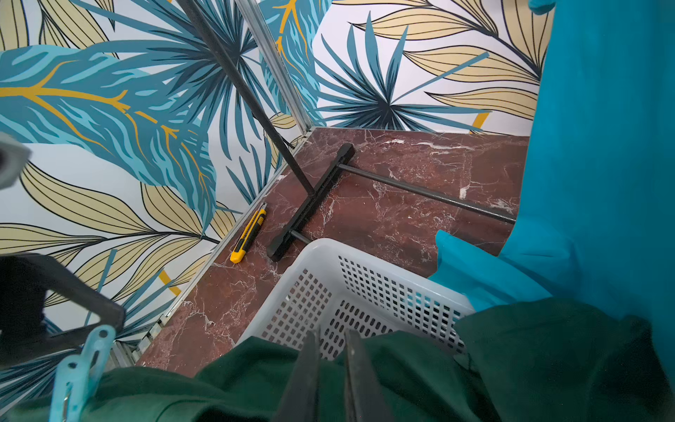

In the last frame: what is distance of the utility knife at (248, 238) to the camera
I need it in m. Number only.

0.55

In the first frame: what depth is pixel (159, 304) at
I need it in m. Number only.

0.58

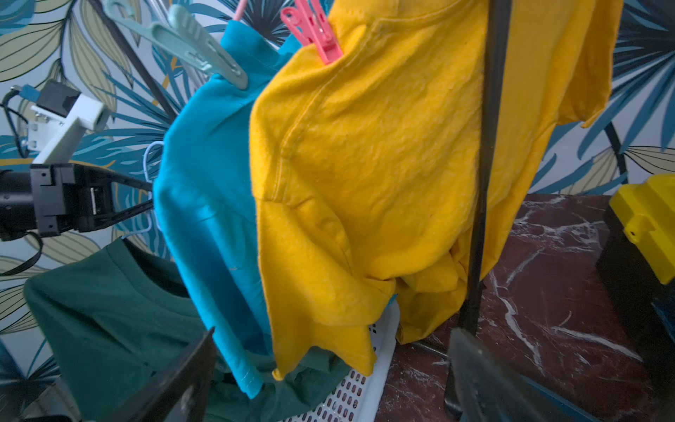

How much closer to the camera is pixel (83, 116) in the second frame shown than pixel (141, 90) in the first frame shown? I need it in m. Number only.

0.22

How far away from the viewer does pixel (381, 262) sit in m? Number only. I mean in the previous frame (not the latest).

0.30

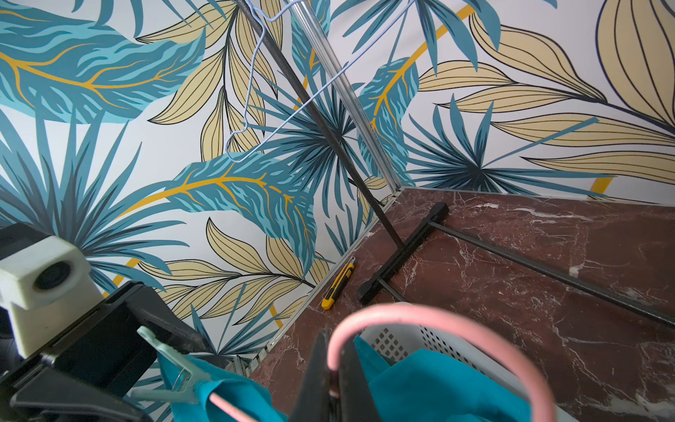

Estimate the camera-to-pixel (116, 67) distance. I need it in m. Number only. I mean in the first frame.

0.43

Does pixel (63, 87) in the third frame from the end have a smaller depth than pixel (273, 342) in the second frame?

No

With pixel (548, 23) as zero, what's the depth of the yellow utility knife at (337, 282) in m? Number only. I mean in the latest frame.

0.29

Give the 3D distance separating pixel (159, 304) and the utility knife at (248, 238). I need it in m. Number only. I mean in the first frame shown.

0.28

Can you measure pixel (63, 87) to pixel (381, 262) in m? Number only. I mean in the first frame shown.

0.57

